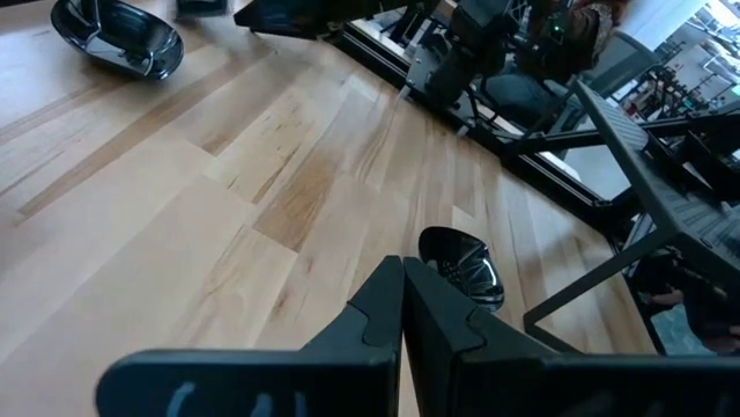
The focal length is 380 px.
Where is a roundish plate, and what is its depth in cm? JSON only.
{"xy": [464, 265], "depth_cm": 34.7}
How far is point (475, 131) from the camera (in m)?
0.584
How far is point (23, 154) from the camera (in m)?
0.212
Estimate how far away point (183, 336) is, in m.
0.196
